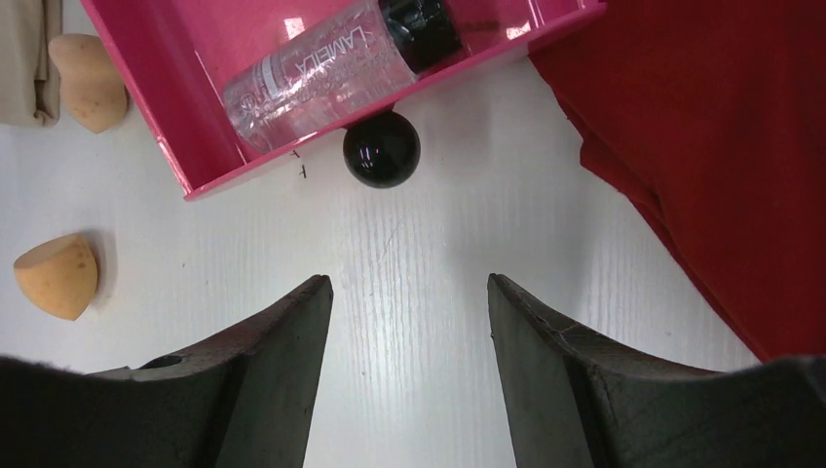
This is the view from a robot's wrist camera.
Question: Scanning sideways across the image, starting from which edge, left or right, would the beige cloth near x=26, y=97 turn up sooner?
Answer: left

Question: If you read the photo like a line of English text, does the beige cloth near x=26, y=97 come before or after the middle?
Answer: before

